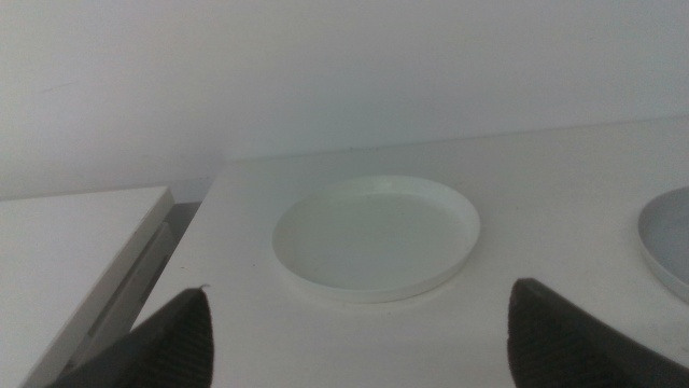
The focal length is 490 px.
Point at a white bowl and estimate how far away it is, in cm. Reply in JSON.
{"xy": [377, 237], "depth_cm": 44.8}
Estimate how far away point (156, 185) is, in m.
0.663
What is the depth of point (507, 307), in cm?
35.4
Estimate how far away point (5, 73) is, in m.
0.588
